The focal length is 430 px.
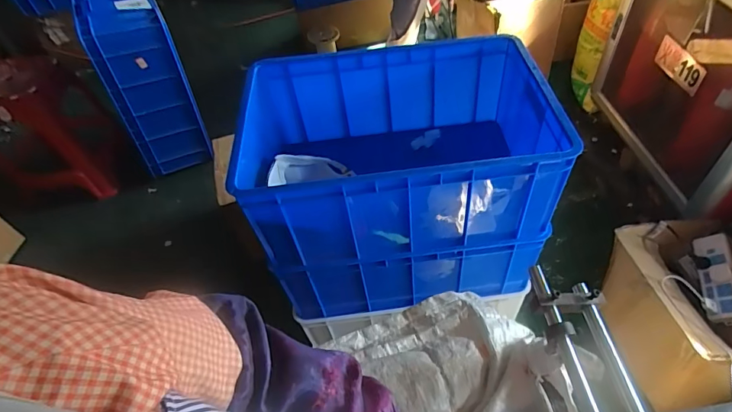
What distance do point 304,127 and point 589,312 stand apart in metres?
0.85

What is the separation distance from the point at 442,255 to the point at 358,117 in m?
0.45

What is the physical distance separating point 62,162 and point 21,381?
1895mm

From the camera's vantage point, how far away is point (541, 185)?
0.78 meters

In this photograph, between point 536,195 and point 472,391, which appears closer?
point 472,391

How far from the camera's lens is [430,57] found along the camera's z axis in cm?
99.5

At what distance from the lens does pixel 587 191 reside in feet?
5.26

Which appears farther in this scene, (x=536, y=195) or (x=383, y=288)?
(x=383, y=288)

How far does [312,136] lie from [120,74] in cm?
91.1

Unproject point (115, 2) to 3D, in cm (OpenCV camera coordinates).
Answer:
(-88.9, -72.9, 161.1)

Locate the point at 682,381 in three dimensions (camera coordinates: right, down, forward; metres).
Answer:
(0.713, 0.395, 0.901)

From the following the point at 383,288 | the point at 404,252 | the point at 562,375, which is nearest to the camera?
the point at 562,375

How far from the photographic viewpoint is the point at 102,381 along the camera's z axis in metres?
0.22

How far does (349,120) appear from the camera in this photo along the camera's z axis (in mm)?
1139

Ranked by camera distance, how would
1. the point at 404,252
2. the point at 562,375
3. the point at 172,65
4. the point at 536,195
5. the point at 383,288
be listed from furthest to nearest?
the point at 172,65 → the point at 383,288 → the point at 404,252 → the point at 536,195 → the point at 562,375

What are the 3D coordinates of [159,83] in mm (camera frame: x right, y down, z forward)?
(-770, -462, 1681)

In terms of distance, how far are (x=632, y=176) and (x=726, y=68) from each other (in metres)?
0.50

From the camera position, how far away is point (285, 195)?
0.74m

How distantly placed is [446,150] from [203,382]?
89.6 cm

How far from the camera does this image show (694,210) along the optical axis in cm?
118.6

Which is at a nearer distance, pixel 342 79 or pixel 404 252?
pixel 404 252

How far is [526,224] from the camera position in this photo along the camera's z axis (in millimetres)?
858

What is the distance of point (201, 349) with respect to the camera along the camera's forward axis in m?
0.34
